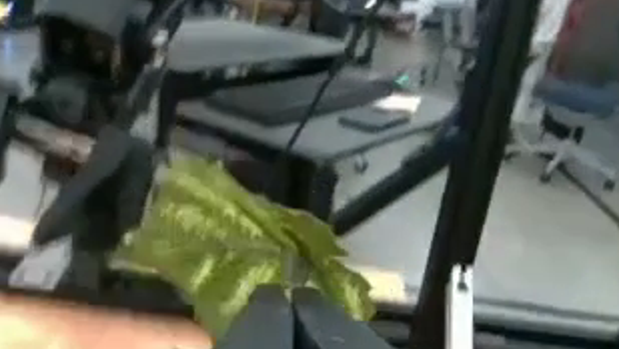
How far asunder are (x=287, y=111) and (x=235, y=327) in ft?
3.858

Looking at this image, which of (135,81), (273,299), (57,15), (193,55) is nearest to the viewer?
(273,299)

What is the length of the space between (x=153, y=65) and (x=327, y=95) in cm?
98.5

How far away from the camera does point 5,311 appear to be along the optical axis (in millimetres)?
624

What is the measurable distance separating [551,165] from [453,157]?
14.315ft

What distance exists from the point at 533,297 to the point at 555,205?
132.9 centimetres

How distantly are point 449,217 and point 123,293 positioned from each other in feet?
1.118

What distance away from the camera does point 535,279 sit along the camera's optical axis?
3047 millimetres

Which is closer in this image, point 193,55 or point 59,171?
point 59,171

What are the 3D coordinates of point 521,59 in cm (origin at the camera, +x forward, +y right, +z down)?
(58.6, 17.7, -9.7)

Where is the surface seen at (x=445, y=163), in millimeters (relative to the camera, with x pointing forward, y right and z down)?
(622, 123, -9)

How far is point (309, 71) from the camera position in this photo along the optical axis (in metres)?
1.586

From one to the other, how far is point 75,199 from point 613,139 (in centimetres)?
588.9

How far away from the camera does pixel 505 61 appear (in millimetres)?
584

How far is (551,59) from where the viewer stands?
490.5 cm

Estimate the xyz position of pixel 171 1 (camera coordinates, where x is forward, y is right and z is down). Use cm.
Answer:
(39.7, -8.6, -10.6)

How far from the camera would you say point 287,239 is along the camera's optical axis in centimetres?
11.9

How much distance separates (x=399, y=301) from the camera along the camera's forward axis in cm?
76.6

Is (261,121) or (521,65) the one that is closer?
(521,65)

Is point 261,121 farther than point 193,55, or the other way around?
point 193,55

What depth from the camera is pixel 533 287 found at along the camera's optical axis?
2.976 meters

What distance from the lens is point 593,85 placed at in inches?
187.63

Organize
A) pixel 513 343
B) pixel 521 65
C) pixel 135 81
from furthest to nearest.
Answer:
pixel 513 343 > pixel 521 65 > pixel 135 81
